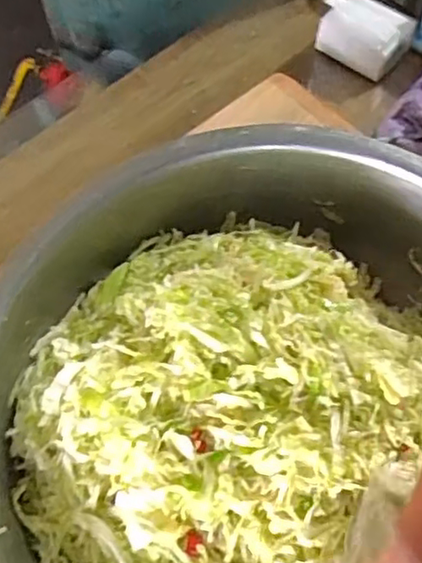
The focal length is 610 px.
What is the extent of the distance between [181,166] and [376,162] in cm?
17.7

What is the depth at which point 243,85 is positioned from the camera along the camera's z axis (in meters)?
0.811

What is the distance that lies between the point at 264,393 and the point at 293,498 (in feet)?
0.253

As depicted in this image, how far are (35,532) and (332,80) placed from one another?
641 mm

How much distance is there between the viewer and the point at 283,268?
518 mm

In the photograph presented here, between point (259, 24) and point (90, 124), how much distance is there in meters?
0.271

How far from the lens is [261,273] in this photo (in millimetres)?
507

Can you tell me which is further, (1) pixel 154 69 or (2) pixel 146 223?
(1) pixel 154 69

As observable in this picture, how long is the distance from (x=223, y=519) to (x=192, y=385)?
9.8 cm

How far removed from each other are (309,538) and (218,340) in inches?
6.07

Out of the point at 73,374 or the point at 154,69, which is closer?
the point at 73,374

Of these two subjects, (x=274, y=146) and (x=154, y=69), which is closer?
(x=274, y=146)

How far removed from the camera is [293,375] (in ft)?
1.476

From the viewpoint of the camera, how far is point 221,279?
1.641 feet

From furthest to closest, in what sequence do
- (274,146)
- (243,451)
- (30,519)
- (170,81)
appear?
(170,81) → (274,146) → (30,519) → (243,451)

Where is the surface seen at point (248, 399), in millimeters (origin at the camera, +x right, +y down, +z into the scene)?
(27, 87, 448)

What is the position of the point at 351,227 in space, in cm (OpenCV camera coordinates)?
(14.1, -5.4, 61.8)

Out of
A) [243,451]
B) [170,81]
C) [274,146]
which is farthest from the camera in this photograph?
[170,81]

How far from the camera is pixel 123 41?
0.985m

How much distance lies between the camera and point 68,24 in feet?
3.349

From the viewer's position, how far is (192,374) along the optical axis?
1.479ft

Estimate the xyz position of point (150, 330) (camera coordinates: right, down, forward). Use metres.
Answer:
(-0.047, 0.037, 0.470)

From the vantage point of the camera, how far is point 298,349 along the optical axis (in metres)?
0.462
